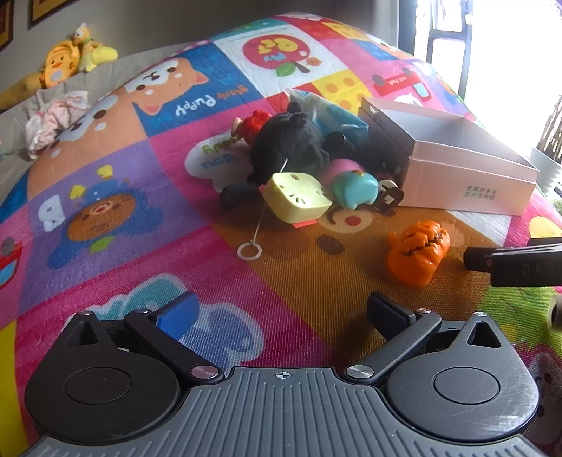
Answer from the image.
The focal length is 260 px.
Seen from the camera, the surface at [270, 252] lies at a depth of 7.5 in.
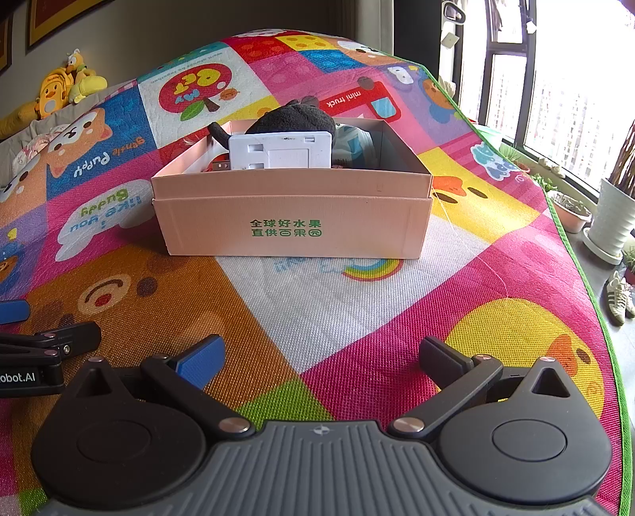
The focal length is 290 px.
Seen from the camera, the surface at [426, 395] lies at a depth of 5.1 in.
